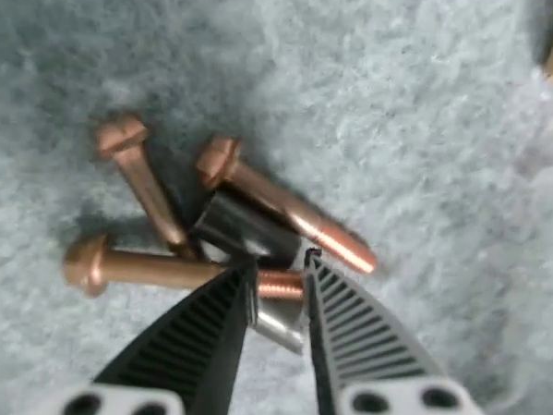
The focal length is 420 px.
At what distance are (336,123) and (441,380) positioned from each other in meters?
0.091

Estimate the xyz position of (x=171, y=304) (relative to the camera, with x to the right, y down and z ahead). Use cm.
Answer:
(-3.7, 3.4, 14.4)

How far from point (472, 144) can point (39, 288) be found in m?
0.159

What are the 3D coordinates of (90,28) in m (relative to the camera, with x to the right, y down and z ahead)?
(-0.056, -0.054, 0.126)

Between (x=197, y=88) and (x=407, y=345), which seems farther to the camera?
(x=197, y=88)

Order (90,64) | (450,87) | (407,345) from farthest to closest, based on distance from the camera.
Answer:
(450,87), (90,64), (407,345)

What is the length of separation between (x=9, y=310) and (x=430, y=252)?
5.82 inches

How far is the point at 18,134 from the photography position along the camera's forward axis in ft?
0.415

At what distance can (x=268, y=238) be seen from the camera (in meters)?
0.131

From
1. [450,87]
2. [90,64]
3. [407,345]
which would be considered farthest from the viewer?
[450,87]

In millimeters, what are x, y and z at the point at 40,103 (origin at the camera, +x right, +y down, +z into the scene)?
(-72, -31, 126)

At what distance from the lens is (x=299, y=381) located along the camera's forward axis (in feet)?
0.515

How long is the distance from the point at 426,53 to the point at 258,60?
59mm

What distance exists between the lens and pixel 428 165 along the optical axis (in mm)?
153

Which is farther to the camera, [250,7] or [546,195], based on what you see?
[546,195]

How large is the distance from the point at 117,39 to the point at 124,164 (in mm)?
39

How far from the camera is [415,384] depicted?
3.00 inches

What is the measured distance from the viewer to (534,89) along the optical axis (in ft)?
0.514

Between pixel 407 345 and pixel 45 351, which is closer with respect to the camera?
pixel 407 345

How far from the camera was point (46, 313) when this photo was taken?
5.36 inches

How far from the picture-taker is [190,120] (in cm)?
13.5

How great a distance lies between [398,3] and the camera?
0.142m
